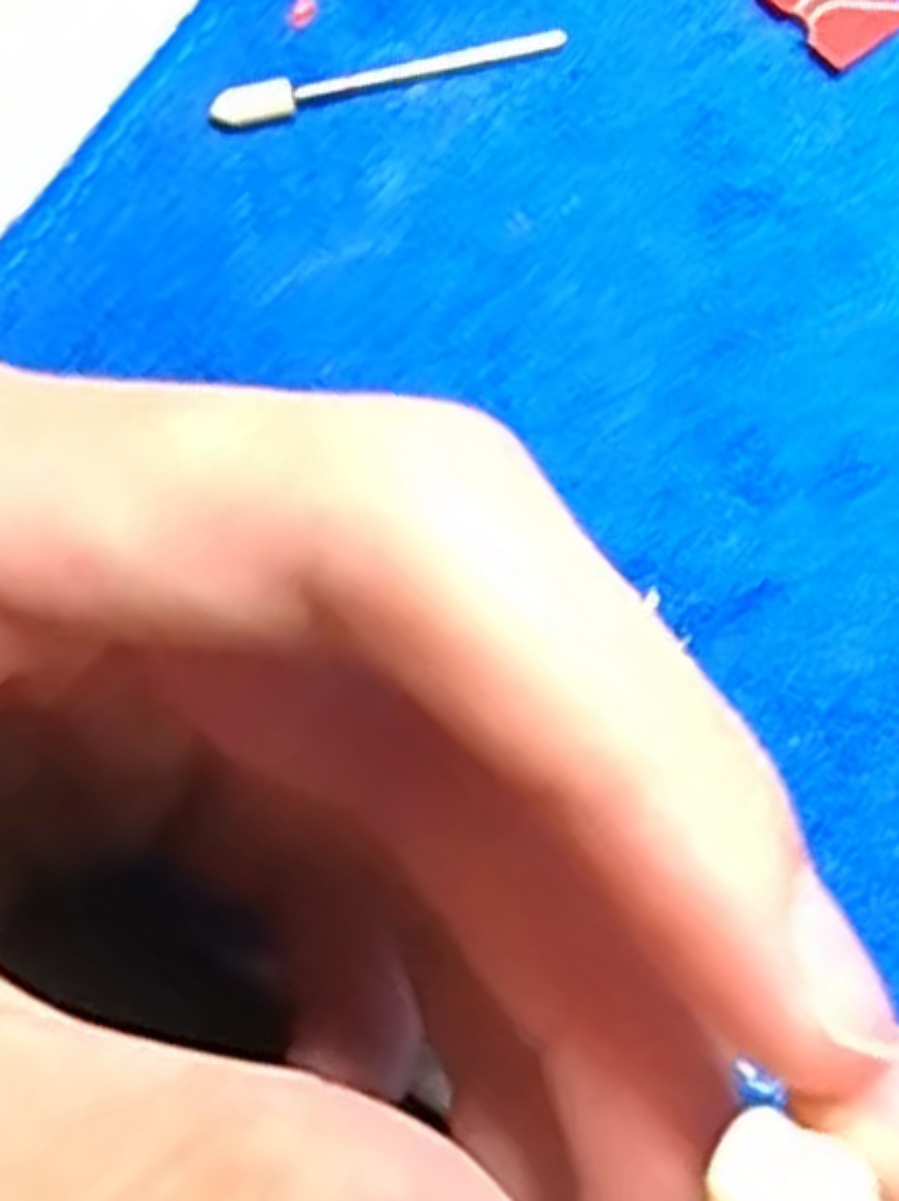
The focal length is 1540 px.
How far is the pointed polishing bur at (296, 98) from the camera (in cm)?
20.8
